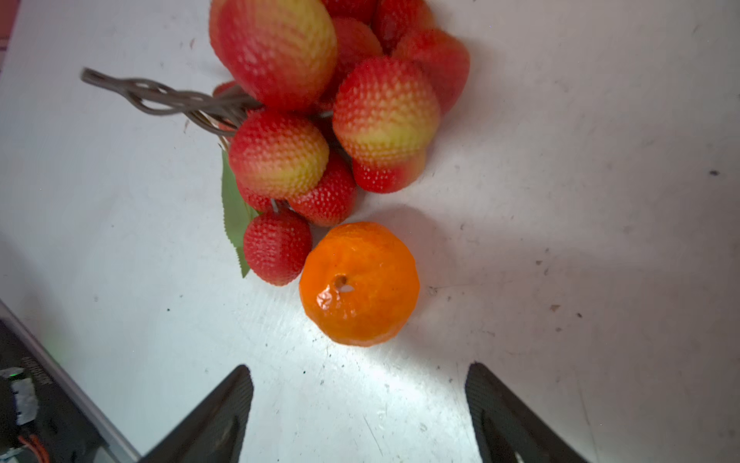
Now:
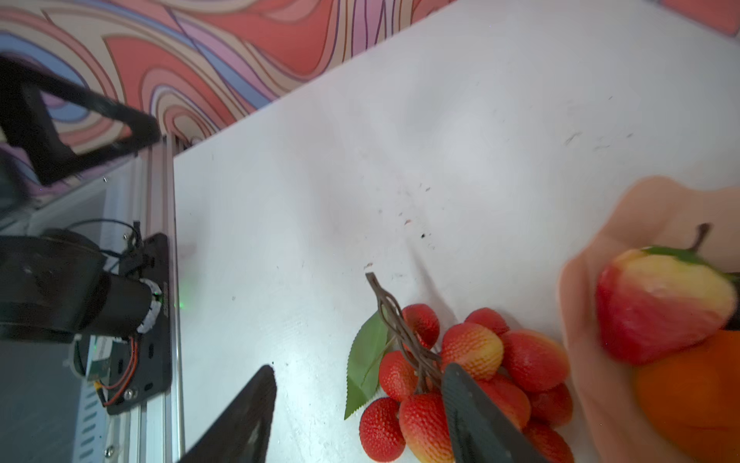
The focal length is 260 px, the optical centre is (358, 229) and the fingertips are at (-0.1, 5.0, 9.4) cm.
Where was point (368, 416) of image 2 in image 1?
[245, 239]
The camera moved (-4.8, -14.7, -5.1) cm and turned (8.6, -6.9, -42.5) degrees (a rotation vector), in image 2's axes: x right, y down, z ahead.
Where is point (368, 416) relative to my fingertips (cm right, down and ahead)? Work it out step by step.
In image 1: (245, 239)
Lens distortion: small
Without the rotation = (245, 239) rotated by (-8.6, 6.9, 42.5) degrees = (287, 209)
Disparity in y = 209 - 416 = -207 px
Pixels from centre = 209 - 229 = -20 px
Depth = (focal length * move down - pixels from centre * move ahead) / disparity = (260 * (-14.7) - (-20) * (-5.1)) / (-207) = (-3822 - 102) / (-207) = -3924 / (-207) = 19.0 cm
Right of the camera ~ 0.8 cm
Down from the camera ~ 12.9 cm
Offset = (right, down, depth) - fingertips = (0.8, 12.9, 19.0) - (-0.1, 5.0, 9.4) = (0.9, 7.9, 9.6) cm
Between the fingers? no
